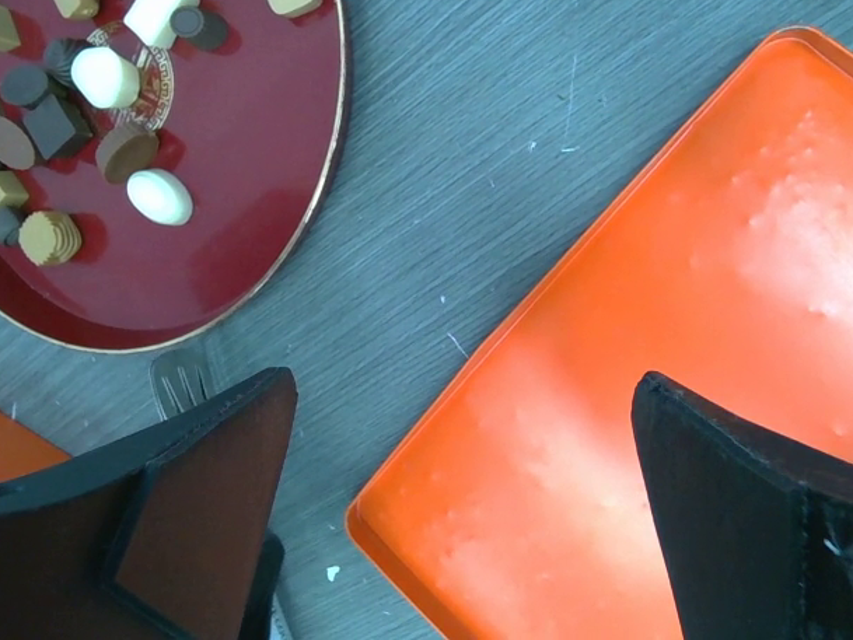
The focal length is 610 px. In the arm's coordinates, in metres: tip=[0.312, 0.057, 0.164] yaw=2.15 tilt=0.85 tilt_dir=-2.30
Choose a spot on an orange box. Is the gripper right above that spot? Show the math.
Orange box: pixel (821, 265)
Going straight down, the gripper lands at: (551, 329)
Offset right in the image: about 0.118 m
Offset up in the image: about 0.031 m
Image right, in the arm's axes = (cos(yaw), sin(yaw)) = (cos(2.15), sin(2.15)) = (-0.547, 0.837)
Image up, in the arm's axes = (-sin(yaw), cos(yaw)) = (-0.837, -0.547)
Move = offset right * image right + offset up * image up = 0.118 * (-0.547, 0.837) + 0.031 * (-0.837, -0.547) = (-0.090, 0.082) m
Target = tip + move = (0.312, 0.057) + (-0.090, 0.082) = (0.222, 0.139) m
Distance to move = sqrt((-0.090)^2 + 0.082^2) = 0.122 m
Lined up (within 0.02 m)? 0.122 >= 0.02, so no
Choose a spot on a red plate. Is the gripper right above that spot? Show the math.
Red plate: pixel (244, 104)
Going straight down, the gripper lands at: (551, 329)
Offset right in the image: about -0.163 m
Offset up in the image: about 0.118 m
Image right, in the arm's axes = (cos(yaw), sin(yaw)) = (cos(2.15), sin(2.15)) = (-0.547, 0.837)
Image up, in the arm's axes = (-sin(yaw), cos(yaw)) = (-0.837, -0.547)
Move = offset right * image right + offset up * image up = -0.163 * (-0.547, 0.837) + 0.118 * (-0.837, -0.547) = (-0.010, -0.201) m
Target = tip + move = (0.312, 0.057) + (-0.010, -0.201) = (0.302, -0.144) m
Distance to move = sqrt((-0.010)^2 + (-0.201)^2) = 0.201 m
Lined up (within 0.02 m)? 0.201 >= 0.02, so no
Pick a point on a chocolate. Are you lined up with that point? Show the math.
Chocolate: pixel (55, 122)
Going straight down, the gripper lands at: (551, 329)
Offset right in the image: about -0.272 m
Offset up in the image: about 0.111 m
Image right, in the arm's axes = (cos(yaw), sin(yaw)) = (cos(2.15), sin(2.15)) = (-0.547, 0.837)
Image up, in the arm's axes = (-sin(yaw), cos(yaw)) = (-0.837, -0.547)
Move = offset right * image right + offset up * image up = -0.272 * (-0.547, 0.837) + 0.111 * (-0.837, -0.547) = (0.056, -0.288) m
Target = tip + move = (0.312, 0.057) + (0.056, -0.288) = (0.368, -0.231) m
Distance to move = sqrt(0.056^2 + (-0.288)^2) = 0.293 m
Lined up (within 0.02 m)? 0.293 >= 0.02, so no
